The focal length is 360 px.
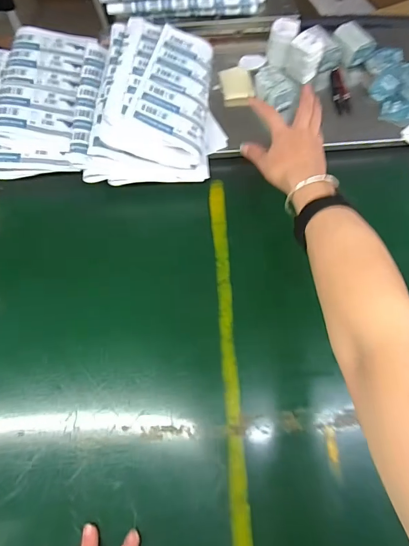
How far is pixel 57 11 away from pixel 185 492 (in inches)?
94.86

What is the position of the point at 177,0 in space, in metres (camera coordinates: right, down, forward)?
(-0.044, -0.451, 0.579)

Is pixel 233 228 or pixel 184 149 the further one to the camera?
pixel 233 228

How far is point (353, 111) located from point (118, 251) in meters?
0.439

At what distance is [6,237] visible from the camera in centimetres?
54.5

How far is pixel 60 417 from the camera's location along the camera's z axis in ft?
1.489

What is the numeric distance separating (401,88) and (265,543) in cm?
70.9

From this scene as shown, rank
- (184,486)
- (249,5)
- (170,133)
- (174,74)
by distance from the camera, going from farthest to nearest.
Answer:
(249,5)
(174,74)
(170,133)
(184,486)

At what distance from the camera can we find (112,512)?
1.387ft

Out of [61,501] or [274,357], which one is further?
[274,357]

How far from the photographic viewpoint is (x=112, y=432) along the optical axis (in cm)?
44.5

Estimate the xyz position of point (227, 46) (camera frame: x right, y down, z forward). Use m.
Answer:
(0.044, -0.425, 0.657)

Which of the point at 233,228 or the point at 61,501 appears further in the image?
the point at 233,228

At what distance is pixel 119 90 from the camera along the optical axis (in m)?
0.482

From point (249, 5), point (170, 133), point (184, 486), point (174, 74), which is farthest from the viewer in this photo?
point (249, 5)

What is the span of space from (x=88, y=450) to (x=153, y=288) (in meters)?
0.245

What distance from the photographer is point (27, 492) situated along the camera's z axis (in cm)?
43.3

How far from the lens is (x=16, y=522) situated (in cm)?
69.5

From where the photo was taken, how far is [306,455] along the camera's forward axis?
1.775ft

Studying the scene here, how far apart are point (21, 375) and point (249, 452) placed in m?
0.347

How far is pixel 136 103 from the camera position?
478 mm

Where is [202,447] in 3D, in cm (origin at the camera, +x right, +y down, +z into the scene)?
(-0.2, 20.1, 43.4)

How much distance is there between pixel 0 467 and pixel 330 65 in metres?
0.756
